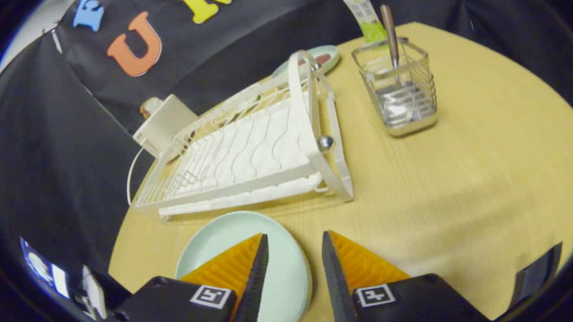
How far from the camera would you say the white dish rack at 258,150 is?
[1] 203 mm
[2] 379 mm
[3] 108 mm
[4] 58 mm
Answer: [2] 379 mm
Between the green-and-white tube at 364,12 and the spoon at 390,40, which is further from where the shot was taken?
[1] the spoon
[2] the green-and-white tube
Answer: [2] the green-and-white tube
Estimate, in the real 3D scene, the distance from the white dish rack at 258,150 to the point at 182,241.
[1] 245 mm
[2] 950 mm
[3] 483 mm
Answer: [1] 245 mm
Quick one: depth of the point at 451,209?
[1] 148 mm
[2] 278 mm
[3] 78 mm
Answer: [1] 148 mm
Tell me the distance from the viewpoint to the point at 431,166.
[1] 332 mm
[2] 189 mm
Answer: [2] 189 mm
hey which is further back, the point at 182,241 or the point at 225,17
[1] the point at 225,17
[2] the point at 182,241
Answer: [1] the point at 225,17
Where along the depth axis is the point at 337,212, counting from the camera?
[1] 348 mm
[2] 871 mm
[3] 551 mm
[4] 220 mm
Answer: [4] 220 mm
How far are the spoon at 390,40 and the green-and-white tube at 364,12 from each other?
[1] 524 mm
[2] 124 mm
[3] 254 mm
Answer: [3] 254 mm
